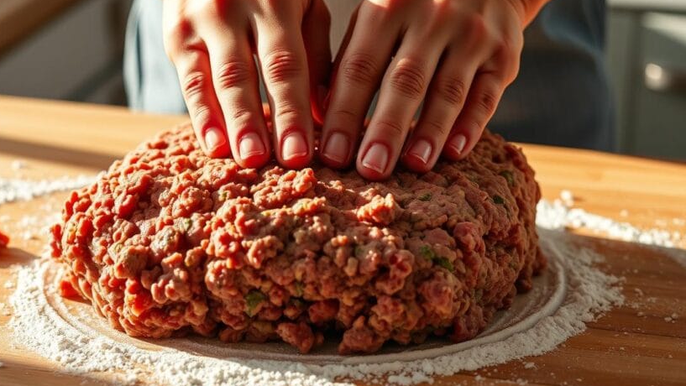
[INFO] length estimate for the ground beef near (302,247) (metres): 0.22
